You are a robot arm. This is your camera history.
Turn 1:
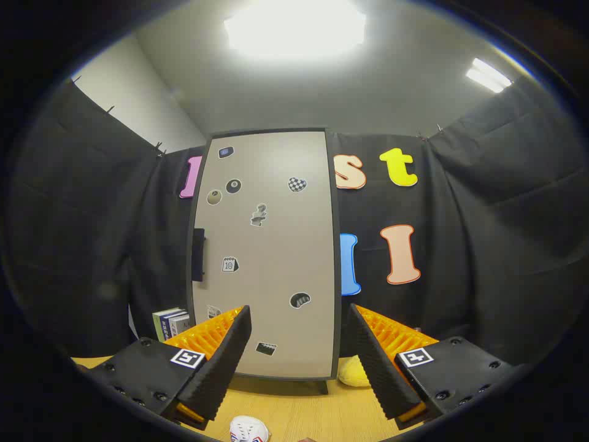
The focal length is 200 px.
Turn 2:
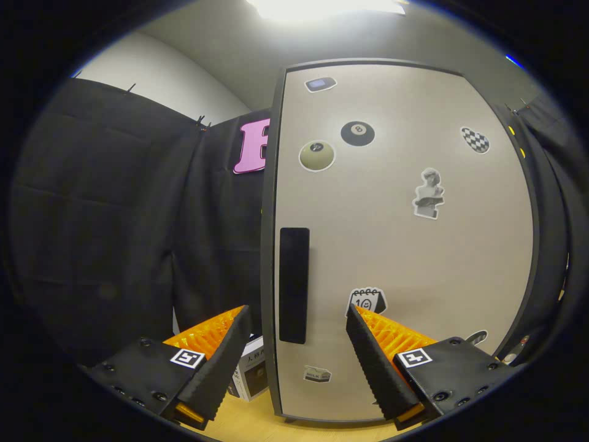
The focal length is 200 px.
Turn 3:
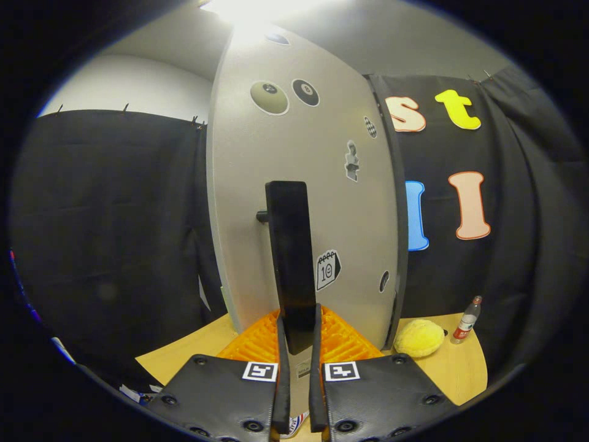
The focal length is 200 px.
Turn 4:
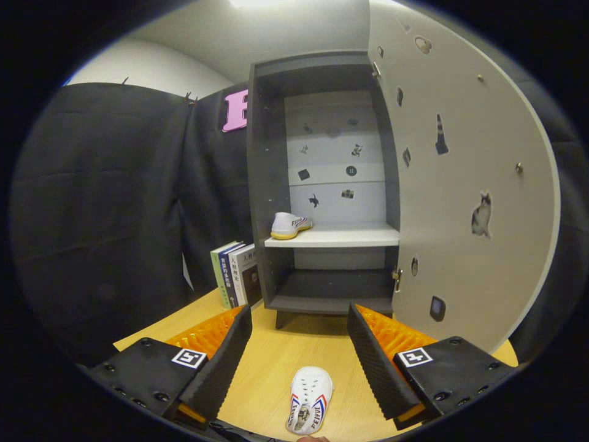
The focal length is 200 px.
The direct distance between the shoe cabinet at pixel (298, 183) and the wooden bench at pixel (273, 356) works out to 624 millimetres.
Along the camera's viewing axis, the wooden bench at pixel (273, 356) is 388 millimetres out.
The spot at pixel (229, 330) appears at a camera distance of 101 millimetres.
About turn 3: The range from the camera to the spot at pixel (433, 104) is 575 millimetres.
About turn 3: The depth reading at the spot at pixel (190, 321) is 908 millimetres.
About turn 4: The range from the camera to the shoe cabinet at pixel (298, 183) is 704 millimetres.
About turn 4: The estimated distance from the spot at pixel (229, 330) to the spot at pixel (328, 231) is 481 millimetres.
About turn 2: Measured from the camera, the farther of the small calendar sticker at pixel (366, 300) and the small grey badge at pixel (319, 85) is the small grey badge.
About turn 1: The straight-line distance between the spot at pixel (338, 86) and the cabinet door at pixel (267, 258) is 2549 millimetres.
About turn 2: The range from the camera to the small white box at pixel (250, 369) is 404 millimetres.
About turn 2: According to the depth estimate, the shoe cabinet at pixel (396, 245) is 191 millimetres from the camera.
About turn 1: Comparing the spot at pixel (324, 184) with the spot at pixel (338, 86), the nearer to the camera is the spot at pixel (324, 184).
